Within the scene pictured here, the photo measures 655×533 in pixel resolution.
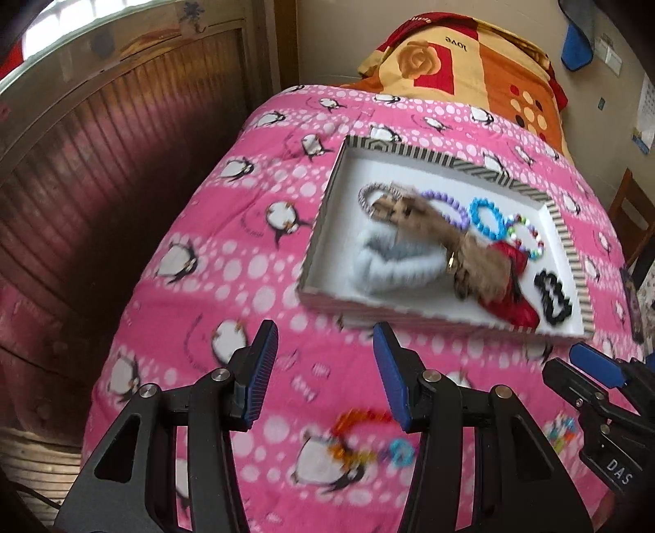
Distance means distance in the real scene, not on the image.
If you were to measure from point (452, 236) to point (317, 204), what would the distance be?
151 mm

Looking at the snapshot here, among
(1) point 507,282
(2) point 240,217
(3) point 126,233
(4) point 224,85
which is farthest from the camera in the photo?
(4) point 224,85

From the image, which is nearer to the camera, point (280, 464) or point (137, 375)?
point (280, 464)

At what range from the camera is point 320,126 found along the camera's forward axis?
34.6cm

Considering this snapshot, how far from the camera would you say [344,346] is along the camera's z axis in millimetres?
195

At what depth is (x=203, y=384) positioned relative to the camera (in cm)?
7.0

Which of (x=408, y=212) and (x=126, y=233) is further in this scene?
(x=126, y=233)

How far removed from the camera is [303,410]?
16.8cm

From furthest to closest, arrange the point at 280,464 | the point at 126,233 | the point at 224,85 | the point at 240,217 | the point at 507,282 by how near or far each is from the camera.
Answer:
the point at 224,85 → the point at 126,233 → the point at 240,217 → the point at 507,282 → the point at 280,464

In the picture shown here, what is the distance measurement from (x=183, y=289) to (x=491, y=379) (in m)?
0.299

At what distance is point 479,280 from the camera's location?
17.4cm

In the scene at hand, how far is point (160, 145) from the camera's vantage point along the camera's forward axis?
1.057 feet

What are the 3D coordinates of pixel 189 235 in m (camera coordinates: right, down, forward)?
(-0.146, -0.036, 0.245)

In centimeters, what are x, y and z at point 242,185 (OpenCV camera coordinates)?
(-9.8, -9.8, 27.9)

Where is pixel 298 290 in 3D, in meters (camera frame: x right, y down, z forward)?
(-0.019, 0.015, 0.183)

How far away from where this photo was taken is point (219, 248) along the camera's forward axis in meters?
0.237

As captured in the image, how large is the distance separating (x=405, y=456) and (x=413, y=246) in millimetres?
165

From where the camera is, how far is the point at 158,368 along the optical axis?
0.572 feet

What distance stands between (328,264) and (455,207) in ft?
0.575

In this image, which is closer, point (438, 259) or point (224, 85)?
point (438, 259)

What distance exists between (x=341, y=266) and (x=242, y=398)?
0.173 m

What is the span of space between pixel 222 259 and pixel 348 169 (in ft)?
0.611

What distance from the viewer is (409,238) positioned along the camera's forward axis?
0.184 metres
